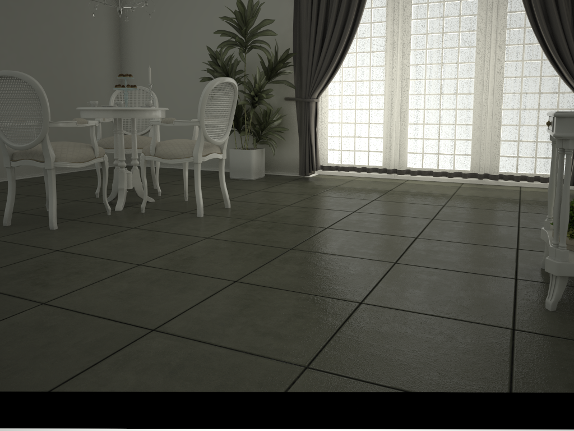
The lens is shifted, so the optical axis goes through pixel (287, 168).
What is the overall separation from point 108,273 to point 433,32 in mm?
4197

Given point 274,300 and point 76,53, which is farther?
point 76,53

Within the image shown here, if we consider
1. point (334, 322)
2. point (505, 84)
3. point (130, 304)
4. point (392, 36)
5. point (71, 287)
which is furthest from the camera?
point (392, 36)

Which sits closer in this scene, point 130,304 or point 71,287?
point 130,304

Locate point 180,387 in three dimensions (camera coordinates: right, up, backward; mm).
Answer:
(-312, -639, -1448)

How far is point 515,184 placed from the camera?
535 cm

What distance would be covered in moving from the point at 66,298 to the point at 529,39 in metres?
4.67

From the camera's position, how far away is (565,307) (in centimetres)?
205

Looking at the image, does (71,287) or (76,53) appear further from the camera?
(76,53)

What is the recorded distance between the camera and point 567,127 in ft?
6.23

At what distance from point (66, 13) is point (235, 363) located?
6.04m

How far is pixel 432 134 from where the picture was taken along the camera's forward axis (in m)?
5.42

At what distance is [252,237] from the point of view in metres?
3.16

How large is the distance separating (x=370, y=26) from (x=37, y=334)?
187 inches

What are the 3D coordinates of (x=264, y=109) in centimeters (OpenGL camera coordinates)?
(-29, 76, -629)

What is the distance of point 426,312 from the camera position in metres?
1.99

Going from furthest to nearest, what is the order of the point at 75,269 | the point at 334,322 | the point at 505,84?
the point at 505,84 → the point at 75,269 → the point at 334,322

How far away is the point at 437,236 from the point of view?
3.20 meters

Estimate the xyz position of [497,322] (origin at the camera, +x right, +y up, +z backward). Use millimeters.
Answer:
(808, -589, -1899)

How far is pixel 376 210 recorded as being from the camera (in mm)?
4053

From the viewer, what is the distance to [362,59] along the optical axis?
5580 mm

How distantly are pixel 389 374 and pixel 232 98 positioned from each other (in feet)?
9.32

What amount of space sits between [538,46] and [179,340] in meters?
4.63
